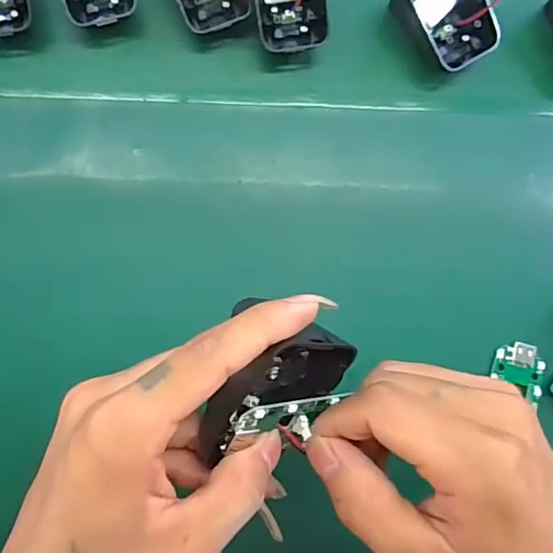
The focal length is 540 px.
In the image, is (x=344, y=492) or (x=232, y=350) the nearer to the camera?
(x=232, y=350)

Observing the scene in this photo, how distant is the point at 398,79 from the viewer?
357mm

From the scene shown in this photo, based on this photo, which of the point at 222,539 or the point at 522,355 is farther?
the point at 522,355

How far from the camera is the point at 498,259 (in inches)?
13.29

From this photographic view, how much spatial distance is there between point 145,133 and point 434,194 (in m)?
0.182

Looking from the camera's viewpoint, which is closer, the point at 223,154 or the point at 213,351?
the point at 213,351

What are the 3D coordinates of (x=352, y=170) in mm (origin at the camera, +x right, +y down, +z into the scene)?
(45, -65, 330)

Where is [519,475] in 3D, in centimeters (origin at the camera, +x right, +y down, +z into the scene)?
(7.5, 6.2, 17.7)

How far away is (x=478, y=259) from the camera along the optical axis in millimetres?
337

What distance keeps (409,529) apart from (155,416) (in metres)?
0.098

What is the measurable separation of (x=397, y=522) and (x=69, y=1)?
12.77 inches

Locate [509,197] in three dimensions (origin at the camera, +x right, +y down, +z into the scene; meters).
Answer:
(0.143, -0.050, 0.345)

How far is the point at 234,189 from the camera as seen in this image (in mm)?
324

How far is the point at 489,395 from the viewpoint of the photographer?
0.203 meters

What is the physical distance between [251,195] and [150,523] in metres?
0.201

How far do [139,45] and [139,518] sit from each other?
0.949 ft

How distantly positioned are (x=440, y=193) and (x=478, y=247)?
0.040m

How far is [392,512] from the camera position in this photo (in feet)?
0.642

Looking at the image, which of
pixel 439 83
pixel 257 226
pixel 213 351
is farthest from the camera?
pixel 439 83

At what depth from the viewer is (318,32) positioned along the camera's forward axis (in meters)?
0.331

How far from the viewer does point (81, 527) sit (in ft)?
0.542

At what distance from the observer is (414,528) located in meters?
0.193

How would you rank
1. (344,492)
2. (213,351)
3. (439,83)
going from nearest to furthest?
(213,351)
(344,492)
(439,83)
